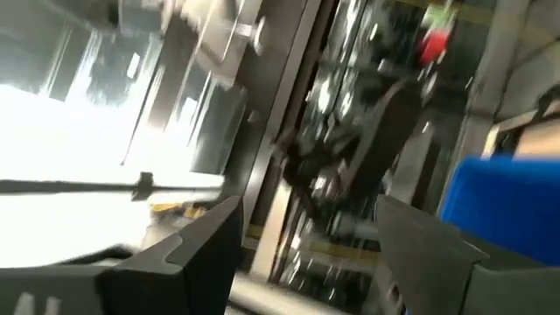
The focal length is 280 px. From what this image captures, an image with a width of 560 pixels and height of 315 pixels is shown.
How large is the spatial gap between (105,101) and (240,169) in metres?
2.266

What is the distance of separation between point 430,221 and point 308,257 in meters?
3.787

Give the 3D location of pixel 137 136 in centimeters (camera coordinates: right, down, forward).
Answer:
(-105.9, -15.9, 202.5)

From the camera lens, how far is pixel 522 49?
279.6 cm

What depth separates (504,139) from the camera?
78.8 cm

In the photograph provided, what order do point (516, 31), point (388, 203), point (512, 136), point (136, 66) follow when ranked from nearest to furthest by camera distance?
1. point (388, 203)
2. point (512, 136)
3. point (136, 66)
4. point (516, 31)

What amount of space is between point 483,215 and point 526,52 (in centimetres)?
313.3

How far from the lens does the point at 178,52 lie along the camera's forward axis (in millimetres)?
2250

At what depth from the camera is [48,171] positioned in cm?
113.3

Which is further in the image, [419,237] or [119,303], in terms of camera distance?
[419,237]

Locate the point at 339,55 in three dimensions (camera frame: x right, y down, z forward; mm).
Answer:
(718, -1371, 3796)

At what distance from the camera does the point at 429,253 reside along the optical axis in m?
0.073

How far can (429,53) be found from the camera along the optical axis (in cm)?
244.9

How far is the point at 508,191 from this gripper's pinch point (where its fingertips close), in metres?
0.549

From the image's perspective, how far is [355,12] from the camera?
378.0cm

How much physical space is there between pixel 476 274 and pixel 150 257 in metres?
0.069

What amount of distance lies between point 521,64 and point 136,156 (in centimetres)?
354.3

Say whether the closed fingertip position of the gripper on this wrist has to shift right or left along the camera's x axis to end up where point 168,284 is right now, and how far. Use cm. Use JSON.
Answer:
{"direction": "left", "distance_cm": 3.2}

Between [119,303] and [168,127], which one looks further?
[168,127]

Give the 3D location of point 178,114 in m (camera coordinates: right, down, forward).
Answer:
(-0.927, -0.382, 2.459)

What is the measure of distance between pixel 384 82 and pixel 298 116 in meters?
1.182

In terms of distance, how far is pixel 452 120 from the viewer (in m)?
3.199

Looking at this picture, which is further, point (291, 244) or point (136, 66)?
point (291, 244)

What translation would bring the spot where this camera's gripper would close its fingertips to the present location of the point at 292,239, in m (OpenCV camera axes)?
(0.076, 1.042, 3.625)

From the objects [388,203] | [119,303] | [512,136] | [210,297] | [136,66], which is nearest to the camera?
[119,303]

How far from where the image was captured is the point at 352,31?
3.774 metres

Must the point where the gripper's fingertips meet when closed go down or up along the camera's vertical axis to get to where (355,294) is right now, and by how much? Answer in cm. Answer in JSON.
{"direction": "down", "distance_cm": 164.2}
